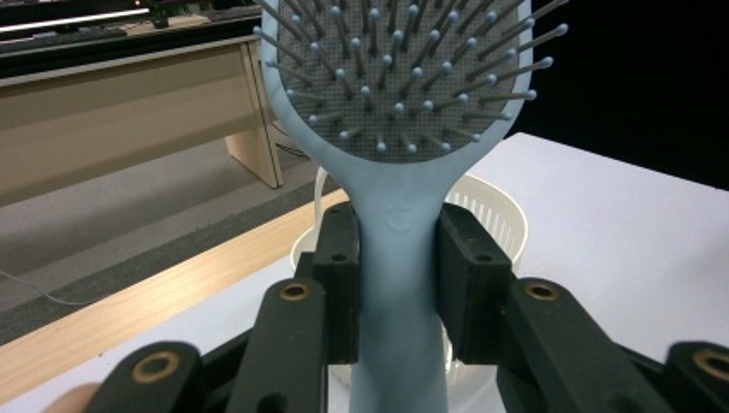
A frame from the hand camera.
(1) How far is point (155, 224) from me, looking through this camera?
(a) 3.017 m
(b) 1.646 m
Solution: b
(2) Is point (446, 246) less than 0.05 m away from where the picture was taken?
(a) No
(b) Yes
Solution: a
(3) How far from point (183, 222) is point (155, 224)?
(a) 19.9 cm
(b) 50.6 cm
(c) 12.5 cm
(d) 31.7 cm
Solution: c
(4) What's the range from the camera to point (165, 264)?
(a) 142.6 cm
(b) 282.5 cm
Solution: a
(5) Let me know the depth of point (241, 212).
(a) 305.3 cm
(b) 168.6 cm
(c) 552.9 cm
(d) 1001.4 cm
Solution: b
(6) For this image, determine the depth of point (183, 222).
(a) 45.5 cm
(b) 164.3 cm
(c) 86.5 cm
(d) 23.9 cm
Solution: b
